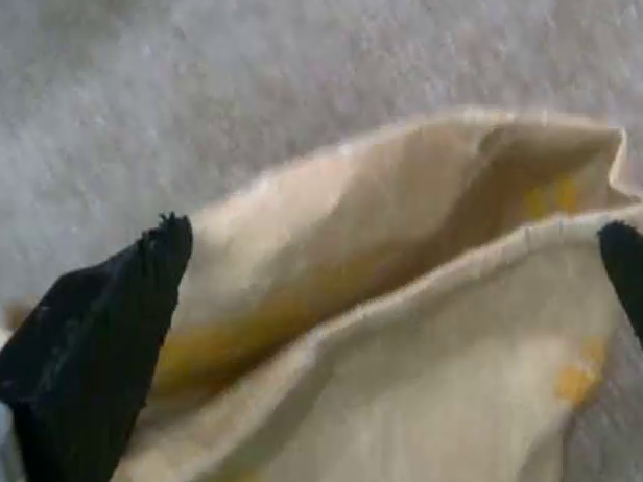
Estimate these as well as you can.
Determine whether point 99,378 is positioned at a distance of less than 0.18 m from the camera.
Yes.
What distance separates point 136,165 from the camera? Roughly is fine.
It's roughly 23 cm from the lens.
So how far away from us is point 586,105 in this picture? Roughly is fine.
It's 20 cm away.
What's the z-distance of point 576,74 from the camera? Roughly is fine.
I'd estimate 20 cm.
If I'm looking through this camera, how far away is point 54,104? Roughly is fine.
25 cm, roughly.
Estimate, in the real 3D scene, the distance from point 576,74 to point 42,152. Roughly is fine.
Looks like 24 cm.
